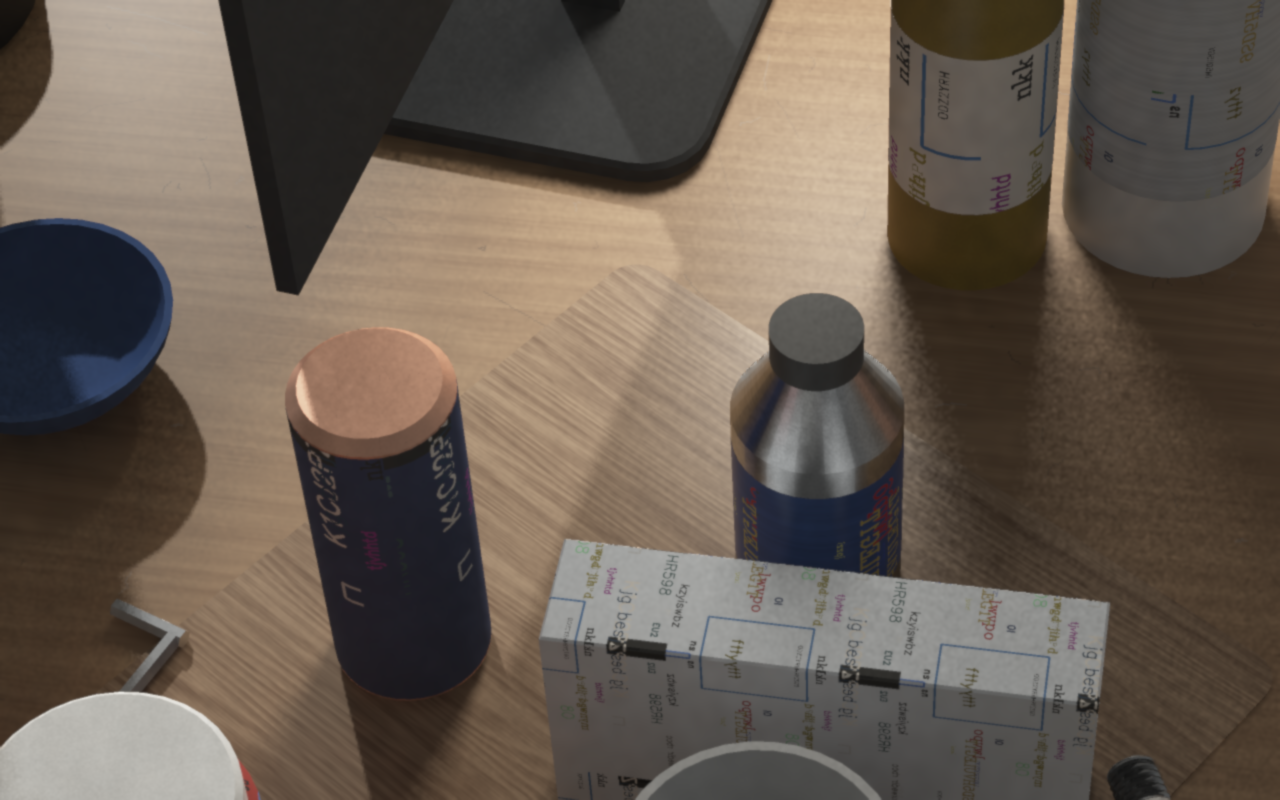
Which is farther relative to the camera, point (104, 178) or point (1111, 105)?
point (104, 178)

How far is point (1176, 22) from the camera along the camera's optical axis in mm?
1053

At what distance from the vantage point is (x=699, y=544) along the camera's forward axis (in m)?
1.07

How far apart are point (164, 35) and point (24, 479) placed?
23.4 cm

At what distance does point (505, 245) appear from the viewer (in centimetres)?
117.4

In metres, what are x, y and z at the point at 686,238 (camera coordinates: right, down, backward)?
(0.018, -0.061, -1.171)

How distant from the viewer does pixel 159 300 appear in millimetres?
1132

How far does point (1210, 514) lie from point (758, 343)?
0.18m

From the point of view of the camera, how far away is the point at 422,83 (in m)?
1.22

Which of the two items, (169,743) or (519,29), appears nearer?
(169,743)

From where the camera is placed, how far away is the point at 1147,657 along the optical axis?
1.03 metres

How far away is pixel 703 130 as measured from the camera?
1195mm

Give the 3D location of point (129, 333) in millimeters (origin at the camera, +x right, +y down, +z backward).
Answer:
(-188, -24, -1144)

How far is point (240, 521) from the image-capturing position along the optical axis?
1092 mm

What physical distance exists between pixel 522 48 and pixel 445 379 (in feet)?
1.01

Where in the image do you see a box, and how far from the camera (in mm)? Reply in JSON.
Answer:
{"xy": [816, 675], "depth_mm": 926}

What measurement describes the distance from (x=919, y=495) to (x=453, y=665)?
0.18 m

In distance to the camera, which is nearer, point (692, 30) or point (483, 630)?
point (483, 630)
